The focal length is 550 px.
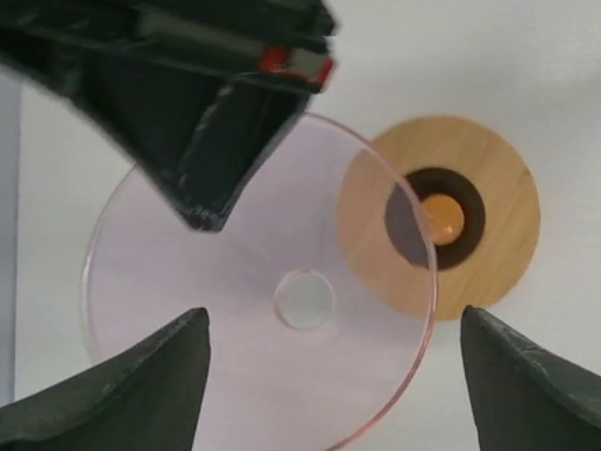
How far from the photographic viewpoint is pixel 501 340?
4.38 inches

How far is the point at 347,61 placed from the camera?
0.483 m

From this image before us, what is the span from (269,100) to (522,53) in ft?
1.072

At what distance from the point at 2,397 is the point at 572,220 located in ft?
2.150

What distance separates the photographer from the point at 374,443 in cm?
47.2

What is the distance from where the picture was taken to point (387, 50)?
1.533 feet

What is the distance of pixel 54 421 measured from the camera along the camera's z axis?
3.00 inches

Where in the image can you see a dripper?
[237, 320]

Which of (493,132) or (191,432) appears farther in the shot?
(493,132)

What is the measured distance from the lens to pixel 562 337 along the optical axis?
408 mm

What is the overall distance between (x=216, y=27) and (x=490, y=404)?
10.4 cm

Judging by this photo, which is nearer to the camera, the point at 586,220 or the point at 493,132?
the point at 493,132

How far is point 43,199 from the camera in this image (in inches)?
24.94

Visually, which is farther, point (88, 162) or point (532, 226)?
point (88, 162)

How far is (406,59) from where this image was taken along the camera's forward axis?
1.510ft

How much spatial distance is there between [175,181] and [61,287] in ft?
1.627

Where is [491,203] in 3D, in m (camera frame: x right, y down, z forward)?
(0.108, -0.012, 0.301)

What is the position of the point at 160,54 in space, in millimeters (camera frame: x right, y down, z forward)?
(-32, -39, 128)
